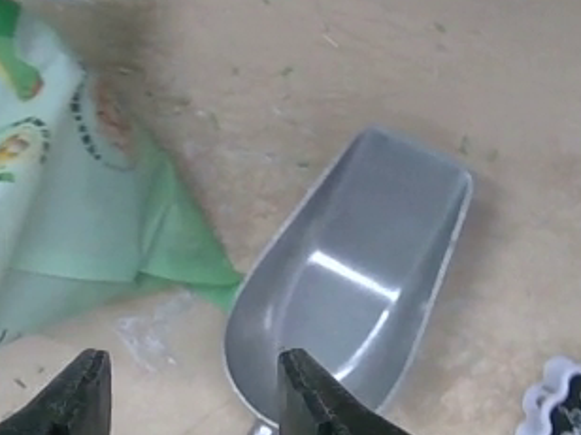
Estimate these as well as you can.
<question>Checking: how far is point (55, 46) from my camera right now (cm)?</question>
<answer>~30.4 centimetres.</answer>
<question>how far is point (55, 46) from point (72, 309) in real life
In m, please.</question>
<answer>~0.112 metres.</answer>
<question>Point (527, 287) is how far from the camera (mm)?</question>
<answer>~357 millimetres.</answer>
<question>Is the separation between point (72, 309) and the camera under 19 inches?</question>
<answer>Yes.</answer>
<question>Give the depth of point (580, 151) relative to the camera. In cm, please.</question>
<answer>~36.0 centimetres.</answer>
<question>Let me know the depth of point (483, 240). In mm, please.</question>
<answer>~361 millimetres.</answer>
